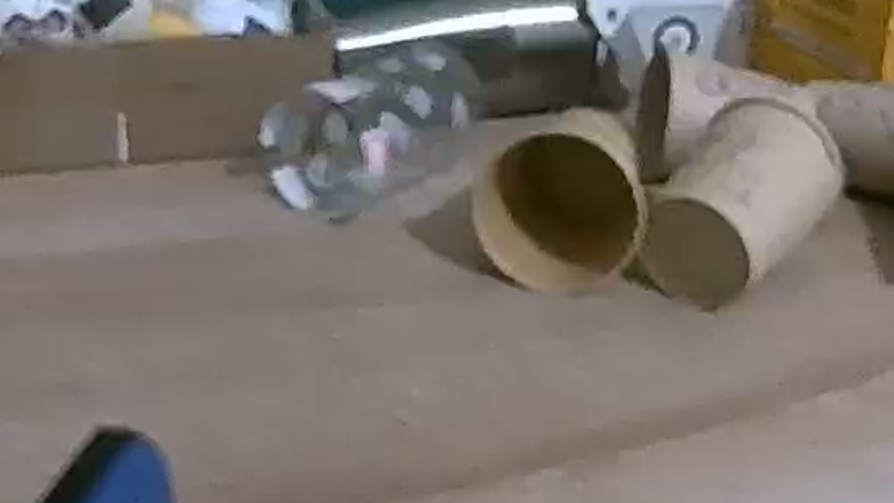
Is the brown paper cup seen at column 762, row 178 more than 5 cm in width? yes
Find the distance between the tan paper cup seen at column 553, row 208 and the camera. 44.1 cm
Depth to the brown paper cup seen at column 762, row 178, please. 42.7 cm
